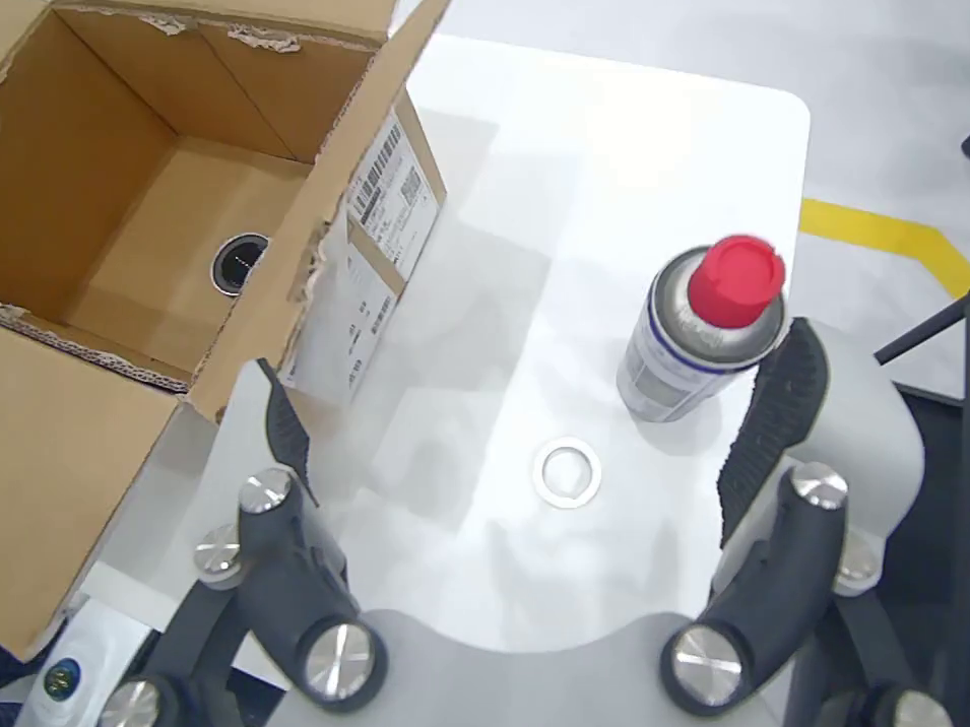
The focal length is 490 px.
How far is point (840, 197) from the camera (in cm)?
106.7
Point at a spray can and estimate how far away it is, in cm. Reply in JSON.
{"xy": [711, 317], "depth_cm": 20.5}
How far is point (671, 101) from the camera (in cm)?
45.8
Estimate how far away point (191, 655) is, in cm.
6.7
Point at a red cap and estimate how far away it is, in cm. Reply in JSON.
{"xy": [738, 276], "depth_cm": 18.9}
